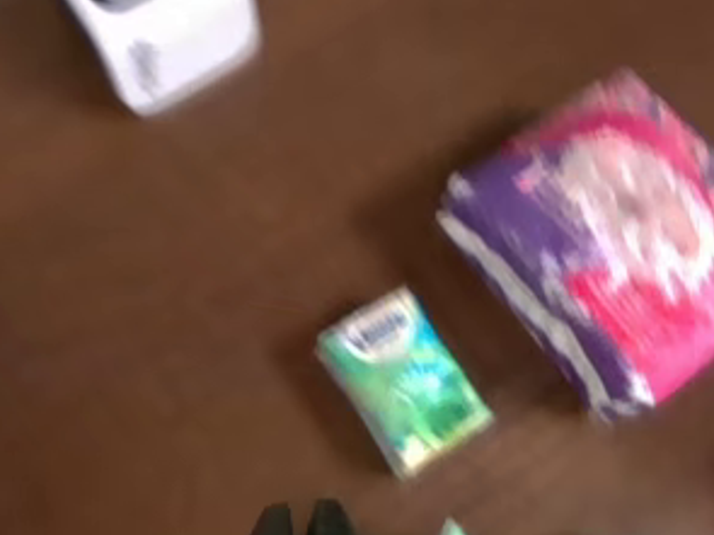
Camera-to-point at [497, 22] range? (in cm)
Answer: 49.9 centimeters
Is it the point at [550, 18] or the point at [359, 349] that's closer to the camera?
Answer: The point at [359, 349]
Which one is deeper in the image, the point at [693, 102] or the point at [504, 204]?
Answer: The point at [693, 102]
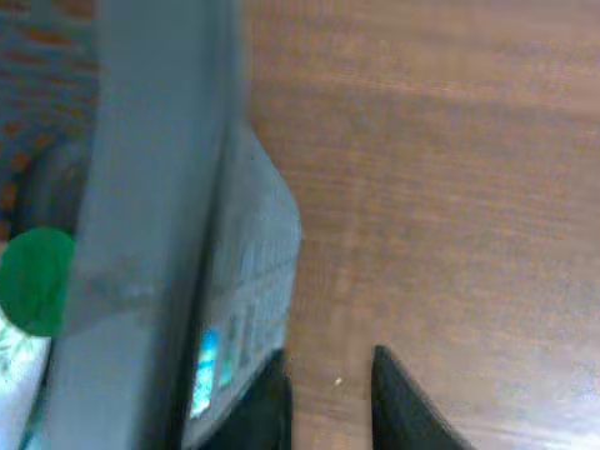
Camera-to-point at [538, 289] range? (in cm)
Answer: 29.6 centimeters
